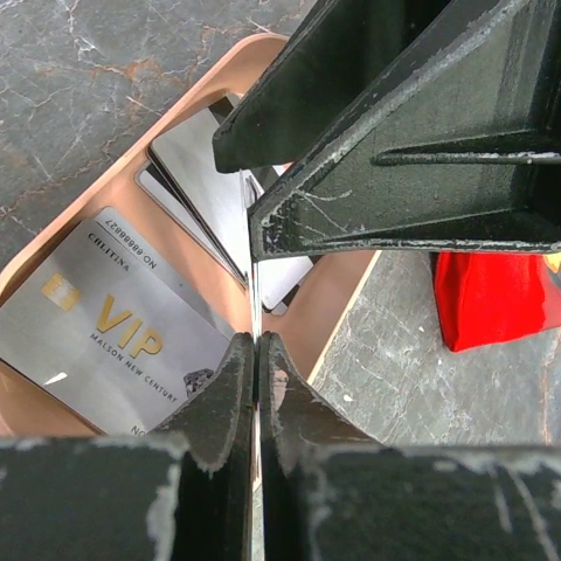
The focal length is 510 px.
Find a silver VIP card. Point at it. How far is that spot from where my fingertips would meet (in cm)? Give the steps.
Where the fingertips would meet: pixel (258, 345), depth ≈ 14.9 cm
Silver VIP card: pixel (106, 330), depth ≈ 17.2 cm
Ahead = object depth - fingertip depth = 17.2 - 14.9 = 2.3 cm
Right of the fingertips ≈ -5.2 cm
Down from the fingertips ≈ -0.2 cm
Straight-line distance = √(ahead² + right² + down²) = √(2.3² + (-5.2)² + (-0.2)²) = 5.7 cm
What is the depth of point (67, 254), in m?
0.168
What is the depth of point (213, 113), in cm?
21.9
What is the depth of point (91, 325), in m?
0.169
